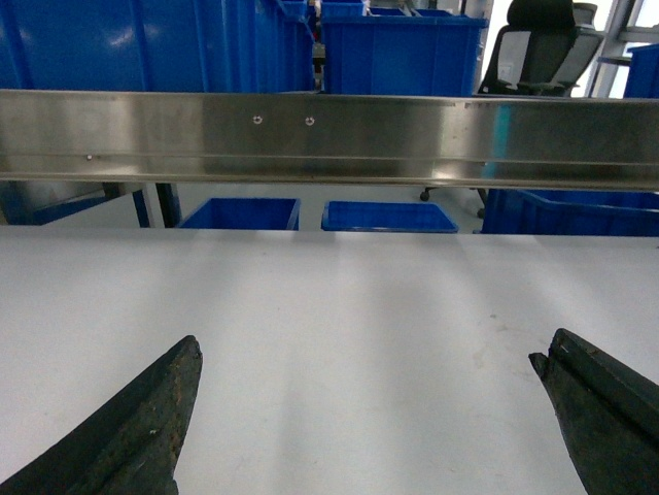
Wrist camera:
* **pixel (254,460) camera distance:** 281 mm.
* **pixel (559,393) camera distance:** 97 mm.
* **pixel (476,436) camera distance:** 302 mm.
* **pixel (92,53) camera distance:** 440 mm.
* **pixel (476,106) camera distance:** 450 mm.
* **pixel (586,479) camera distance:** 81 mm.
